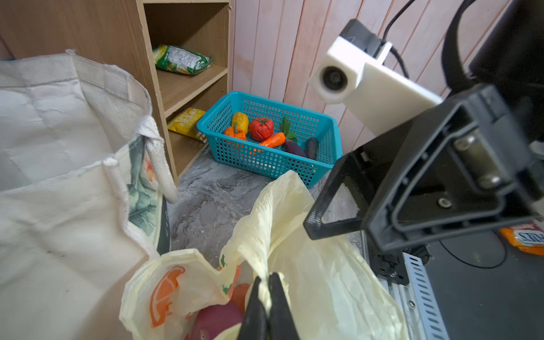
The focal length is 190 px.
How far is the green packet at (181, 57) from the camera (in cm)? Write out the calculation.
Actual size ≈ 5.7 cm
Opposite edges: (178, 73), (184, 49)
Size in pixels = √((184 − 178)² + (73 − 49)²) = 25 px
Depth = focal length × actual size / size in pixels = 190 × 5.7 / 25 = 43.3 cm
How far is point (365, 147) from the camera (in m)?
0.160
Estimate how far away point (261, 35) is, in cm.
55.9
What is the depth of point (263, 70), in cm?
61.2
